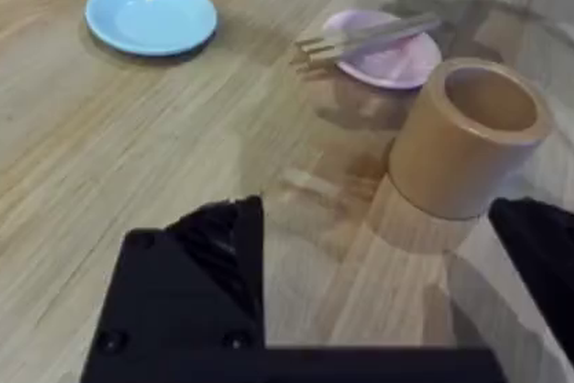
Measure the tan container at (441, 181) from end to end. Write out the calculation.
True size ≈ 8.0 cm
Edges: (409, 201), (515, 72)
Size in pixels = √((515 - 409)² + (201 - 72)²) = 167 px
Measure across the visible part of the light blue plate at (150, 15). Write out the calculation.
True size ≈ 7.9 cm
Edges: (86, 16), (216, 16)
Size in pixels = 216 - 86 = 130 px
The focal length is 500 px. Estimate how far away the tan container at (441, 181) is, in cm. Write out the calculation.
Depth = focal length · true size / size in pixels = 500 · 8.0 / 167 = 24.0 cm
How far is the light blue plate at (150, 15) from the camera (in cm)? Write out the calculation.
Depth = focal length · true size / size in pixels = 500 · 7.9 / 130 = 30.4 cm
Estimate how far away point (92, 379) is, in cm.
10.6
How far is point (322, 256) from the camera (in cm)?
22.9
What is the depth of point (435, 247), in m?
0.24
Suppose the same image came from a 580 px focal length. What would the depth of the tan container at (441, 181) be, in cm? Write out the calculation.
Depth = focal length · true size / size in pixels = 580 · 8.0 / 167 = 27.8 cm
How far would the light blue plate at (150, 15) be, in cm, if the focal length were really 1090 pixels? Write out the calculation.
Depth = focal length · true size / size in pixels = 1090 · 7.9 / 130 = 66.2 cm
